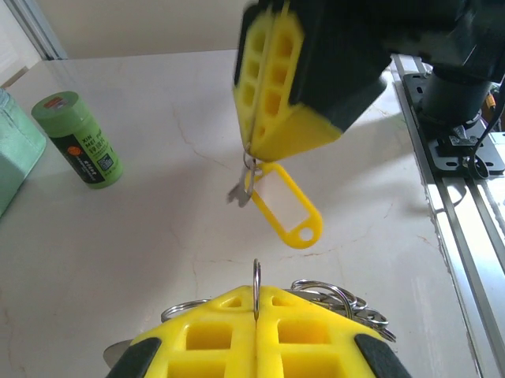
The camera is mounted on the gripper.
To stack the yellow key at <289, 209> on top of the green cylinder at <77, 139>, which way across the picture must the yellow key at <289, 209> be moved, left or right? left
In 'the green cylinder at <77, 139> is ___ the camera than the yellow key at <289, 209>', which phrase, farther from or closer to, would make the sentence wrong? closer to
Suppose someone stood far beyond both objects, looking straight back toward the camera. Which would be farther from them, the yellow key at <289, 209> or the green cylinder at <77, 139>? the yellow key
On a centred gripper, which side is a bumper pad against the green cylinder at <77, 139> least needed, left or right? right
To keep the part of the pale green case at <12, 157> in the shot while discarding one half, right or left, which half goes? right
